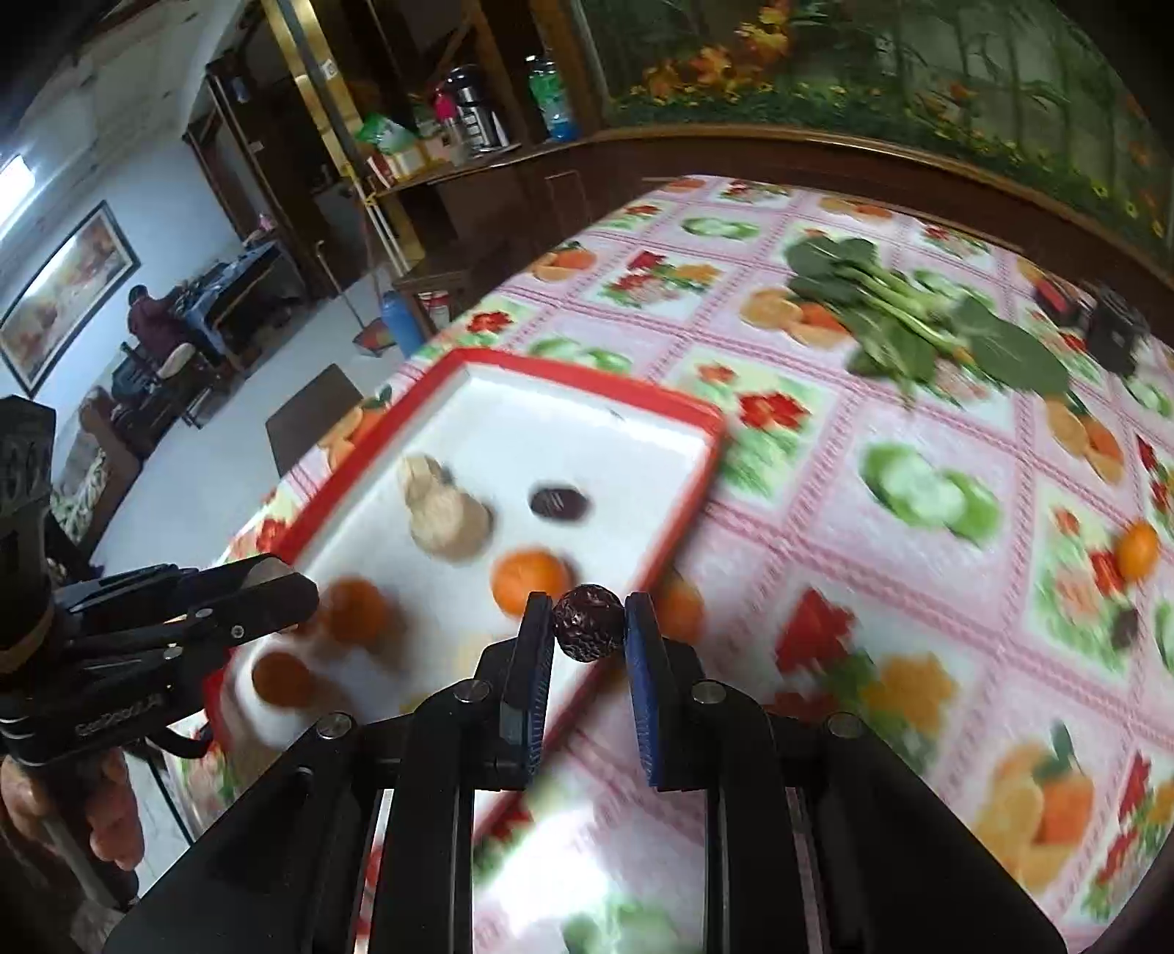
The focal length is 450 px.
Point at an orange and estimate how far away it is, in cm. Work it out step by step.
Position in the image: (523, 571)
Edge pixels: (493, 595), (562, 562)
Apparent size = sqrt((562 - 493)^2 + (595 - 562)^2) = 76 px
Actual size: about 3.3 cm
Depth = focal length * actual size / apparent size = 450 * 3.3 / 76 = 19.5 cm
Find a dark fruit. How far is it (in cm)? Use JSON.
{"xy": [588, 617], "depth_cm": 10.8}
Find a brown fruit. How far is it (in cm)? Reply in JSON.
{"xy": [283, 680], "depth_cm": 17.8}
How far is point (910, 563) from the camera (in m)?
0.162
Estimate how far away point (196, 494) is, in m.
1.901
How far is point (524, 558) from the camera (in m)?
0.187
